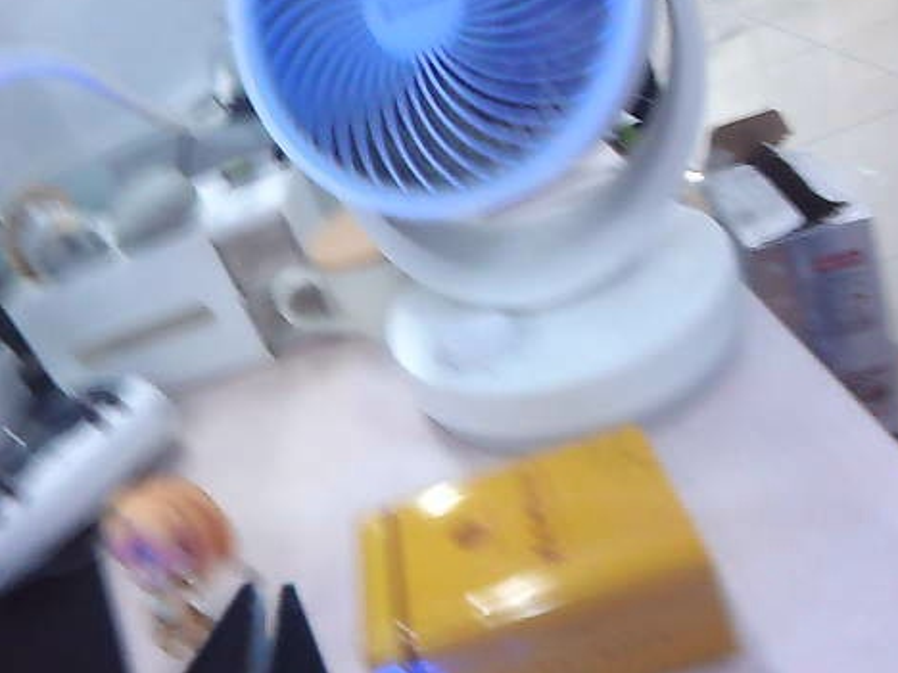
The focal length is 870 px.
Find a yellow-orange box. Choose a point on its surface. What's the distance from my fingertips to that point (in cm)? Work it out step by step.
Where the fingertips would meet: pixel (265, 599), depth: about 9.6 cm
Yellow-orange box: pixel (538, 583), depth: about 32.3 cm
Ahead = object depth - fingertip depth = 32.3 - 9.6 = 22.7 cm
Right of the fingertips: about 7.9 cm
Down from the fingertips: about 8.2 cm
Total distance = sqrt(ahead^2 + right^2 + down^2) = sqrt(22.7^2 + 7.9^2 + 8.2^2) = 25.4 cm
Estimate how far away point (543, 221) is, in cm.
50.7
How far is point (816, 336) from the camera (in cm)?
121.8
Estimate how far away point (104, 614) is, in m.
0.499
